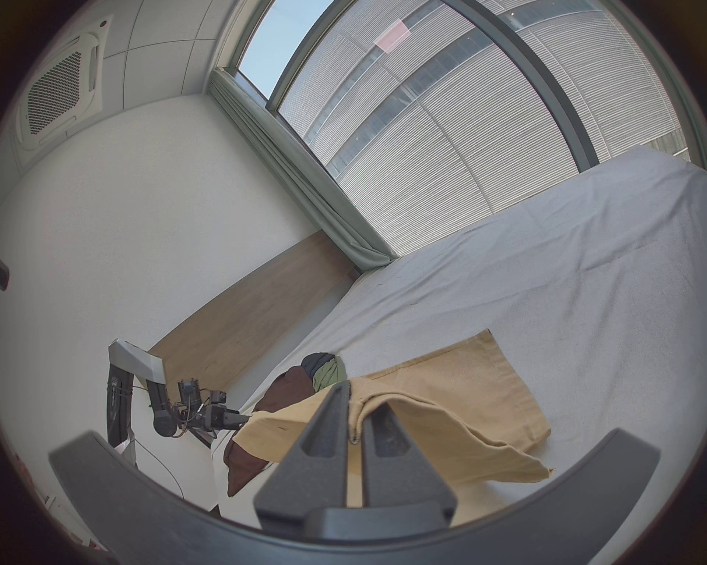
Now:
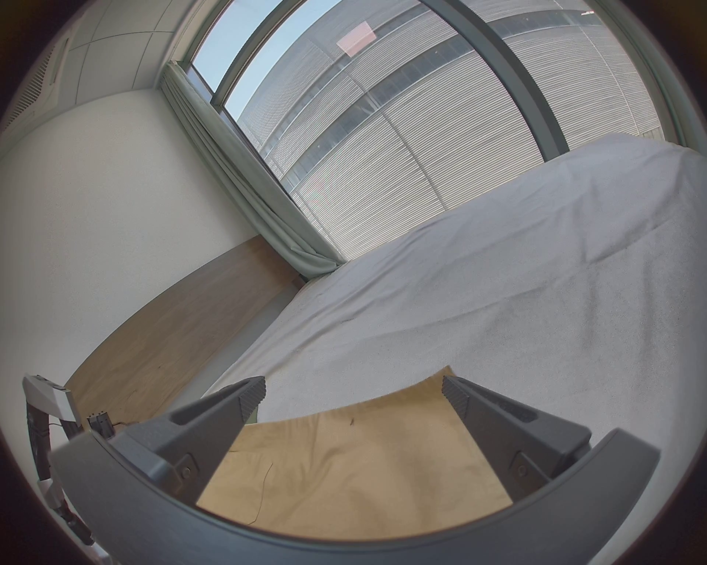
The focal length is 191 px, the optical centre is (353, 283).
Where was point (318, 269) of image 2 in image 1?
[374, 262]
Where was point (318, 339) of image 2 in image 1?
[390, 317]
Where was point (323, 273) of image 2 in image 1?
[378, 266]
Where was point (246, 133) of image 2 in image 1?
[299, 135]
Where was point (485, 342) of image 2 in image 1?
[510, 315]
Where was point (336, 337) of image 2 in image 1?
[406, 315]
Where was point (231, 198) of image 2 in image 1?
[293, 198]
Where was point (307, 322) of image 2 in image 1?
[374, 305]
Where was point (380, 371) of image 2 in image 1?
[445, 333]
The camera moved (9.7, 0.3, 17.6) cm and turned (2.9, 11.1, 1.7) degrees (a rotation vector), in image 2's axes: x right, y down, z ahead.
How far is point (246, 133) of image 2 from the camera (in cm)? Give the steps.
Match in image 1: (299, 135)
Lens distortion: too large to triangulate
Depth by eye ≈ 101.2 cm
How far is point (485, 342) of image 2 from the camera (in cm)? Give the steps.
Match in image 1: (510, 315)
Lens distortion: too large to triangulate
Depth by eye ≈ 19.3 cm
